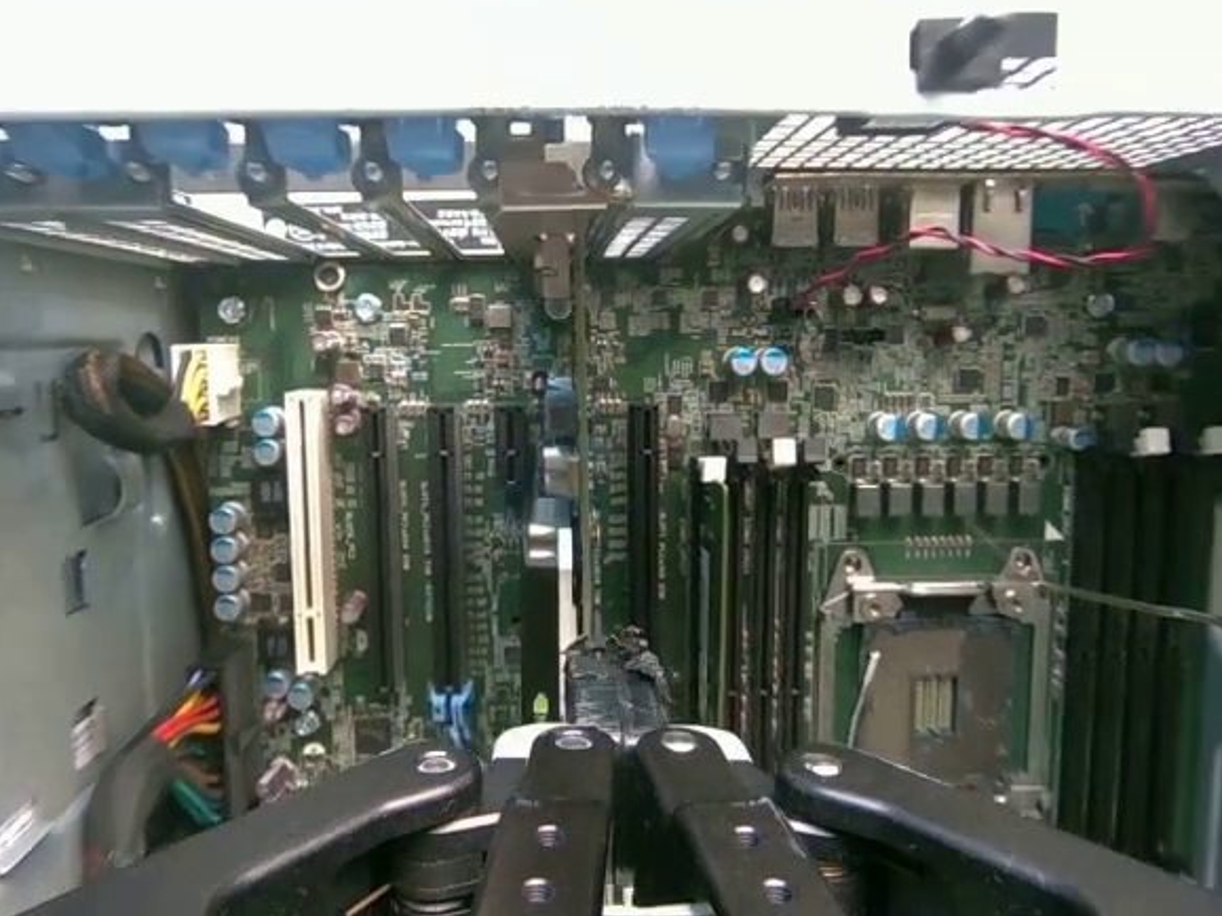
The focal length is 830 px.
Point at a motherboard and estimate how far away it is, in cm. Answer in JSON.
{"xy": [720, 463], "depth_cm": 24.2}
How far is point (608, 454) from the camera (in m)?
0.260
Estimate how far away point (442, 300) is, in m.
0.255
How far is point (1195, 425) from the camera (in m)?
0.259
